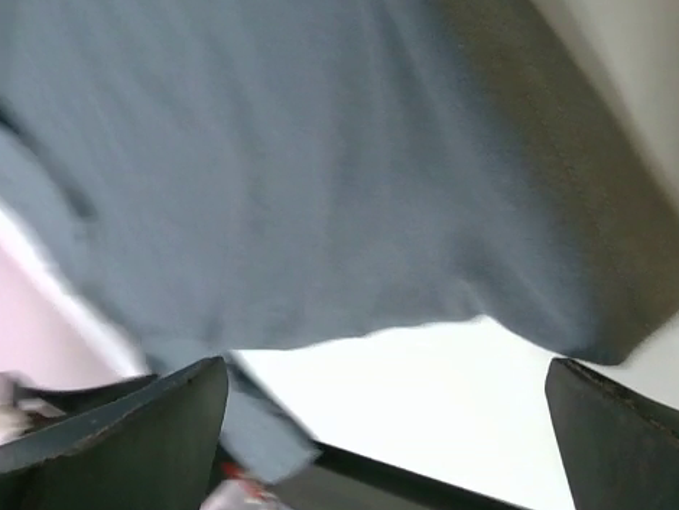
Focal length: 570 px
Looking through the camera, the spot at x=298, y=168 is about 9.2 inches away.
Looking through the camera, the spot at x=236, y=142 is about 9.9 inches away.
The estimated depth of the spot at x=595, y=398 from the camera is 4.3 inches.
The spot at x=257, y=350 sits 15.4 inches from the camera.
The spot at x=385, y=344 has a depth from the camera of 11.0 inches.
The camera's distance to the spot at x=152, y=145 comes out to 12.1 inches.
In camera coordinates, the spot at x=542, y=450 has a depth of 9.6 inches.
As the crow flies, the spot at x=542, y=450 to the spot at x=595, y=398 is 6.0 inches.
